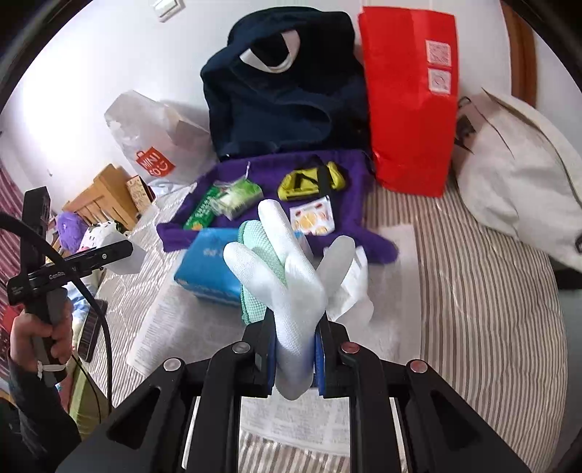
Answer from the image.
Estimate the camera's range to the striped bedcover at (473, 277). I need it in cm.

Measured from the camera, the striped bedcover at (473, 277) is 20.4 centimetres away.

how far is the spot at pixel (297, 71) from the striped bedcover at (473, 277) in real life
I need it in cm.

A string stretched from the striped bedcover at (473, 277) to the spot at pixel (297, 71) would measure 43.3 centimetres.

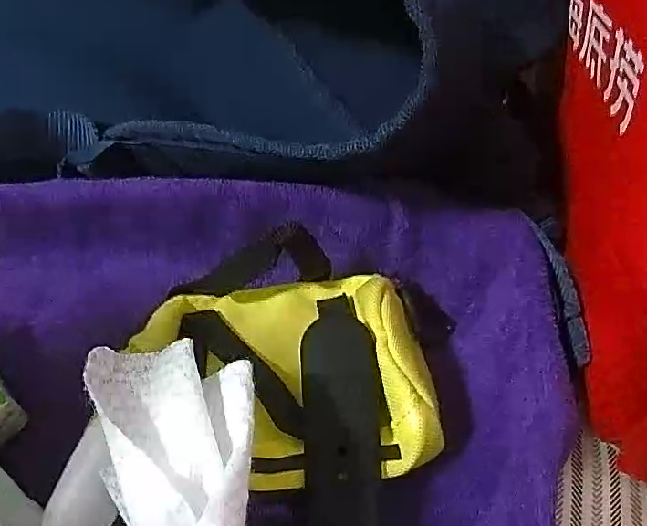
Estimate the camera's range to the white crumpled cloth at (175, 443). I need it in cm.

Measured from the camera, the white crumpled cloth at (175, 443) is 11.0 centimetres away.

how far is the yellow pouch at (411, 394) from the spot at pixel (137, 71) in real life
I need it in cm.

A string stretched from the spot at pixel (137, 71) to the yellow pouch at (411, 394) would measure 19.0 centimetres.

